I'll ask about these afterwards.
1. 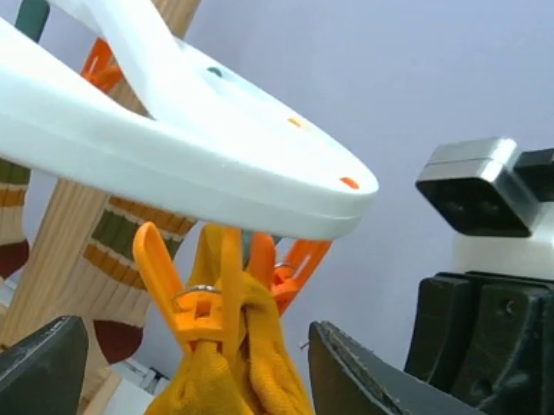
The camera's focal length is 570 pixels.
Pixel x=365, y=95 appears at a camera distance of 58 cm.
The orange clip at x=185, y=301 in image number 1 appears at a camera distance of 17 cm.
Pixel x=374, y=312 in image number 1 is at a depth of 67 cm.
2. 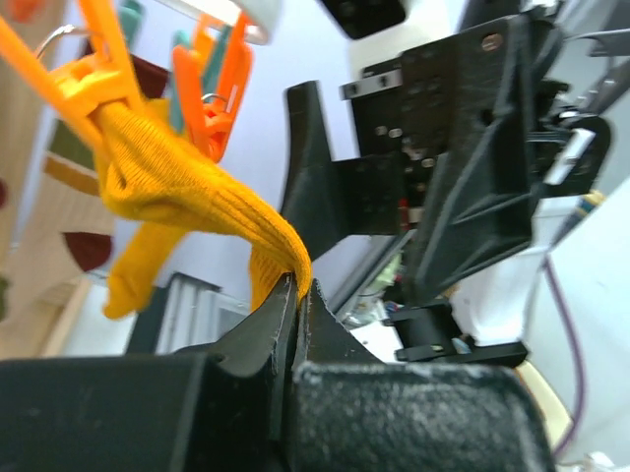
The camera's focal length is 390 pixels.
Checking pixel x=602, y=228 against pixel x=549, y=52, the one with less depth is pixel x=549, y=52.
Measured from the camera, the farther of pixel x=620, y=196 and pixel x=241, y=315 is pixel x=620, y=196.
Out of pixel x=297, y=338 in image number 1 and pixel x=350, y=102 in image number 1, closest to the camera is pixel x=350, y=102 in image number 1.
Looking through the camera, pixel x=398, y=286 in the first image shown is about 65 cm away.
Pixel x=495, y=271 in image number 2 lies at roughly 36 cm from the camera.
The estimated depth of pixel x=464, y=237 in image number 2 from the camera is 16 cm.
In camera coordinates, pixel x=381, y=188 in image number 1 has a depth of 61 cm.
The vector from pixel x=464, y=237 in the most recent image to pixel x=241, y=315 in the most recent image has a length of 61 cm.
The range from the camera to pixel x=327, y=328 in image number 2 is 9 cm.
